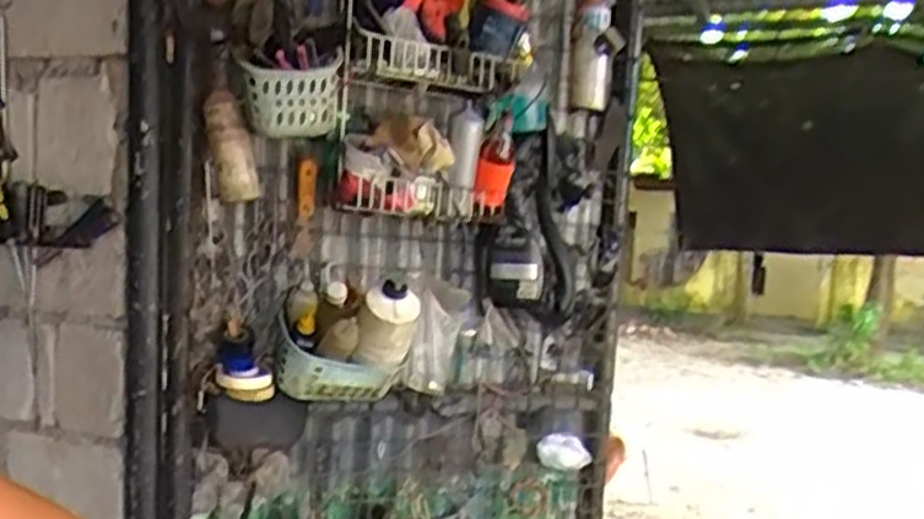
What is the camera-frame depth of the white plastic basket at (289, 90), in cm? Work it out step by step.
Edge pixels: (242, 92), (340, 92)
Physical span parallel to the image plane ≈ 15.3 cm
Span in pixels = 340 - 242 = 98 px
Focal length ≈ 890 px
Depth = focal length × physical span / span in pixels = 890 × 15.3 / 98 = 138.9 cm
